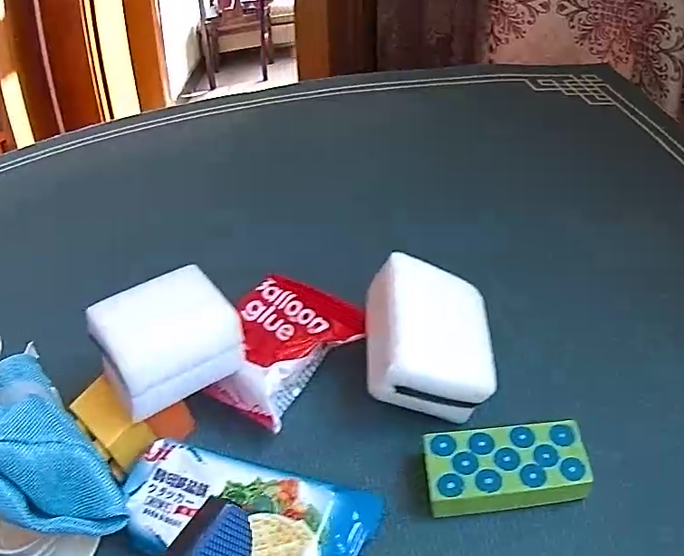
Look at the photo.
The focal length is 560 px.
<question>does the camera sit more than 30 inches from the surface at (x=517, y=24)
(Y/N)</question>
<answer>N</answer>
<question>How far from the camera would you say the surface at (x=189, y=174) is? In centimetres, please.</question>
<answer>40.1 centimetres</answer>
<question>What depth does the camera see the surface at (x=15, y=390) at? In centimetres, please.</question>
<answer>18.4 centimetres</answer>
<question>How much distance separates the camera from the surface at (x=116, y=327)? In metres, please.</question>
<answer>0.199 metres</answer>
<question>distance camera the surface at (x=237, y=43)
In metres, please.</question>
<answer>3.104 metres</answer>
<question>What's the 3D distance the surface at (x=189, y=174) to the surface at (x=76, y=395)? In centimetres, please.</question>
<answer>19.5 centimetres</answer>
